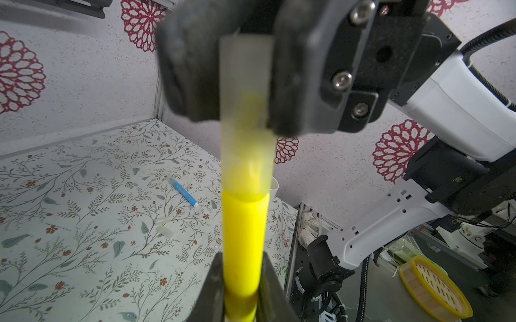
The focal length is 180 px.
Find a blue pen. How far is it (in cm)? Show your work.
Location: (184, 192)
Edge pixels: (169, 178), (196, 205)
Span in pixels = √((196 - 169)² + (205 - 178)²) = 38 px
Physical span ≈ 11.9 cm
Distance = focal length · physical span / span in pixels = 180 · 11.9 / 38 = 56.4 cm
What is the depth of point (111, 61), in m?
0.565
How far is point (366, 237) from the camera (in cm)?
33.7
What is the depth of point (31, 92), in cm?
43.4
